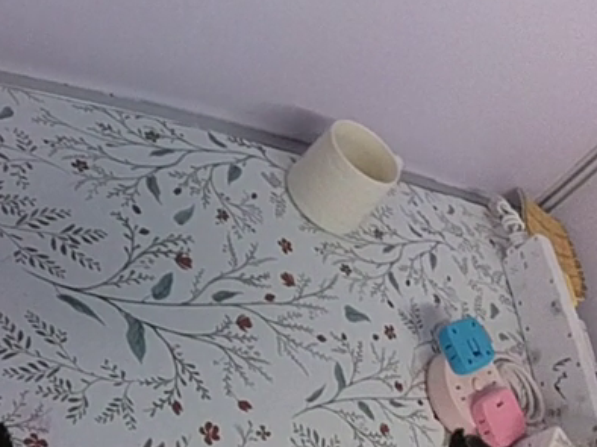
> Compute the depth of the spot at [582, 244] in camera coordinates. No need to be exact.
The spot at [582, 244] sits about 89 cm away.
> Compute the depth of the spot at [415, 140] in camera coordinates. No need to be exact.
The spot at [415, 140] sits about 72 cm away.
> Compute the depth of the spot at [167, 326] in camera coordinates. No need to be exact.
The spot at [167, 326] sits about 39 cm away.
